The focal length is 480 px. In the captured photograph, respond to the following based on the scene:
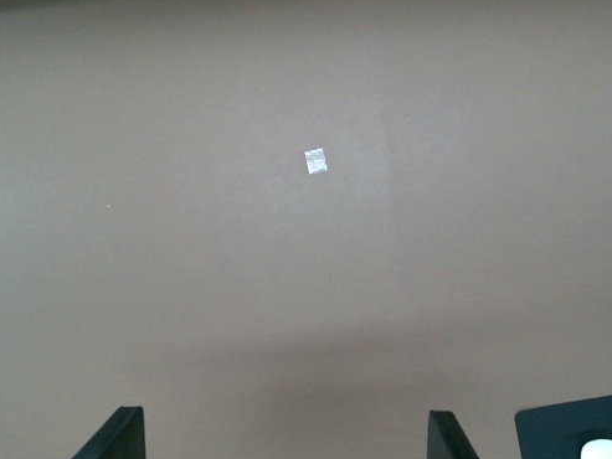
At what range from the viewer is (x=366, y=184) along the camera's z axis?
0.611m

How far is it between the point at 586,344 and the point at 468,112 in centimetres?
32.7

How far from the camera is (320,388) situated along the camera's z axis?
61.5 cm

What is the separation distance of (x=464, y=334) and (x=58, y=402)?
54.4 cm

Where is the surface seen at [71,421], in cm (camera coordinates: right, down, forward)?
(-31.4, 25.7, 64.3)

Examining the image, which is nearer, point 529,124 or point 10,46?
point 529,124

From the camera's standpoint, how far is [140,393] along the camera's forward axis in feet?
2.083

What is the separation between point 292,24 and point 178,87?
0.168 m

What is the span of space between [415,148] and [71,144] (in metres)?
0.450

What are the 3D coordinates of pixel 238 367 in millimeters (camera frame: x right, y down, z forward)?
(-87, 180, 624)

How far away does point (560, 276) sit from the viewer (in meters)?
0.591

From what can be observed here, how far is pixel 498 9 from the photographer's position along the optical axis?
1.955 feet

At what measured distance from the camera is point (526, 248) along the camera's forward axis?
23.41 inches

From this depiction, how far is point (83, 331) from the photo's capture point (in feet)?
2.105

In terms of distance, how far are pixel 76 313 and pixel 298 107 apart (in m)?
0.400

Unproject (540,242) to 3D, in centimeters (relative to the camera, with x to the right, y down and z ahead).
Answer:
(29.4, 1.6, 59.3)

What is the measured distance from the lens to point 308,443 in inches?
24.28

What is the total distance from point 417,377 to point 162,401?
1.101 feet

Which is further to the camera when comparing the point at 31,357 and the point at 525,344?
the point at 31,357

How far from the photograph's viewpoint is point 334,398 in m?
0.614

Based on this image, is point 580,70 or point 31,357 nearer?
point 580,70
